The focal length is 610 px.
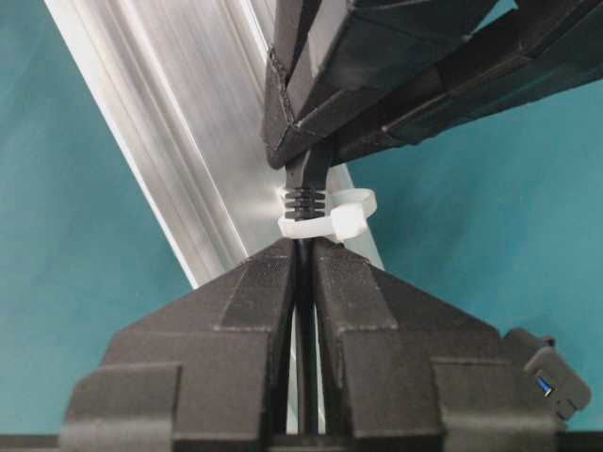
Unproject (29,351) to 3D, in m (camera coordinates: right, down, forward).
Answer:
(-0.089, 0.039, 0.203)

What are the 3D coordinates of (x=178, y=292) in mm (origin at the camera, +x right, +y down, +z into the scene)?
(-42, 20, 215)

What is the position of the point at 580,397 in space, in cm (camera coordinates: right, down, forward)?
(12.5, 7.2, 27.0)

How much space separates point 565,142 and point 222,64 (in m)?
0.16

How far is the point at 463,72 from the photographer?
0.379 ft

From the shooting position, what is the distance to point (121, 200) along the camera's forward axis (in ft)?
0.66

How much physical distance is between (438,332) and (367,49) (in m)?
0.04

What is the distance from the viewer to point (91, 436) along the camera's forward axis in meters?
0.08

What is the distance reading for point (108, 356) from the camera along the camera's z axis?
82 millimetres

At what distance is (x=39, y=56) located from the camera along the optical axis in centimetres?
18.1

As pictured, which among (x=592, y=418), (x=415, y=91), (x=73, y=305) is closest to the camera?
(x=415, y=91)

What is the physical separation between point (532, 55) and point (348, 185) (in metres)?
0.09

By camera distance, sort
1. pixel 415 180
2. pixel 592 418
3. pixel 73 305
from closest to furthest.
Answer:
pixel 73 305
pixel 415 180
pixel 592 418

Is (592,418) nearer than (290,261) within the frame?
No

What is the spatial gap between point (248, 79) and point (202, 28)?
1.9 centimetres

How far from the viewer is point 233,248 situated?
18.7cm

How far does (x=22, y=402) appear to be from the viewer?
0.21 metres

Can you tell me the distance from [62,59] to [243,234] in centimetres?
7.5

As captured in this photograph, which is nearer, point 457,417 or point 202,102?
point 457,417

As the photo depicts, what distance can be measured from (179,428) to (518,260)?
0.708ft

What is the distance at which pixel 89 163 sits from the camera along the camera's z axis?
0.635 feet

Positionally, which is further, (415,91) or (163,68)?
(163,68)

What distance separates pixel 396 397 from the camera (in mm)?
79
